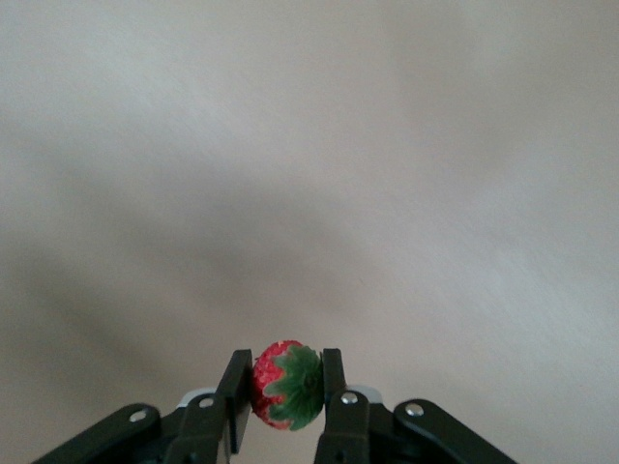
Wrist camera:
Next, the distance between pixel (569, 150) and the berry located at (287, 386). No need to be exact.
~11 inches

Depth estimate for the berry located at (287, 386), please. No need to be exact.
~5 inches

Is pixel (391, 195) out past 30 inches from the camera?
no

